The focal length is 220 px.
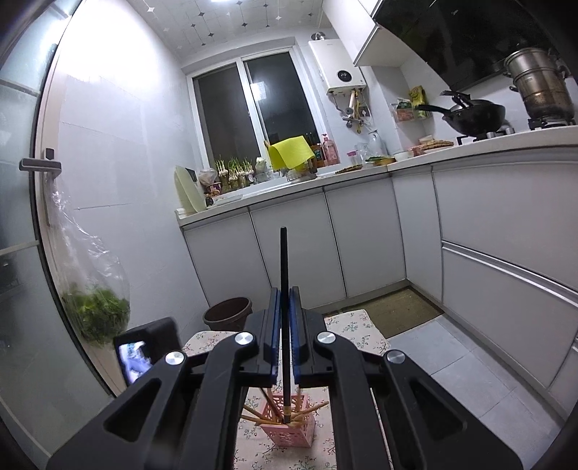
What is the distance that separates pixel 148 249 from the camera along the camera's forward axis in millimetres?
793

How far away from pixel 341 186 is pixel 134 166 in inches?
40.07

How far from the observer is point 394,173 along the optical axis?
3.449 ft

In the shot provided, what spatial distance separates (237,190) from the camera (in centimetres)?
165.8

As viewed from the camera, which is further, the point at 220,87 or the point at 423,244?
the point at 220,87

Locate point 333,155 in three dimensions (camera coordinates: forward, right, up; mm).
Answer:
(1619, 375, 654)

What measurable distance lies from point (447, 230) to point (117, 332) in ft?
3.555

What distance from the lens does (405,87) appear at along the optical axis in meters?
1.199

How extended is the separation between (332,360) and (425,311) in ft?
3.939

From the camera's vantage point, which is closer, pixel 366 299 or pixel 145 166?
pixel 145 166

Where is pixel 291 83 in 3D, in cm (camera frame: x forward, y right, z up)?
(162.7, 5.7, 138.5)

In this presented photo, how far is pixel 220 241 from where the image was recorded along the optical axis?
1.157 metres

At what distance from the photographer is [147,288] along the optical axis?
2.362ft

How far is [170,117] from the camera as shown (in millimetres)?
1205

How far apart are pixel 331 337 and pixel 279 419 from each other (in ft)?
1.094

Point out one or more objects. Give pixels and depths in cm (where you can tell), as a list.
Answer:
- white cabinets (361, 235): 116.3 cm
- black chopstick (284, 260)
- wooden chopsticks (307, 410)
- pink holder (288, 430): 25.1 cm
- brown bin (228, 313)

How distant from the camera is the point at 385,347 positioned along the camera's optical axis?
47.6 centimetres

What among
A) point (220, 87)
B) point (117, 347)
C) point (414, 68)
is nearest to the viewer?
point (117, 347)
